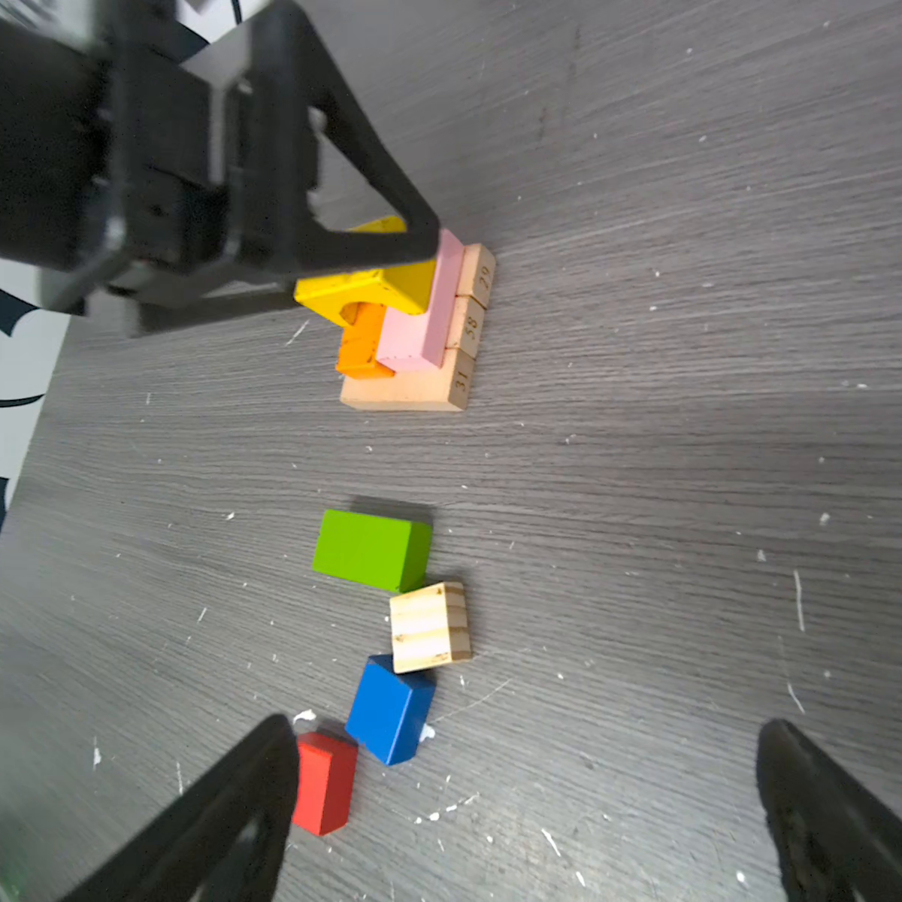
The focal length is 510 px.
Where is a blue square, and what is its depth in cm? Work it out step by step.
Position in the image: (384, 724)
Opposite edges: (355, 698), (425, 721)
Size in the image = √((425 − 355)² + (721 − 698)²) = 74 px
Physical size ≈ 3.2 cm
Depth = focal length × physical size / size in the image = 510 × 3.2 / 74 = 22.1 cm
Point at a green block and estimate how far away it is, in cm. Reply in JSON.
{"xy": [369, 549], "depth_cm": 23.2}
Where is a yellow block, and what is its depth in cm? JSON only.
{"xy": [399, 286], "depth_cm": 21.3}
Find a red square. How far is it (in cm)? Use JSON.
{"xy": [328, 756], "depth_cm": 21.6}
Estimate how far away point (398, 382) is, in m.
0.25
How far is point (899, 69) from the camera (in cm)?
17.7
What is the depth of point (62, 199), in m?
0.13
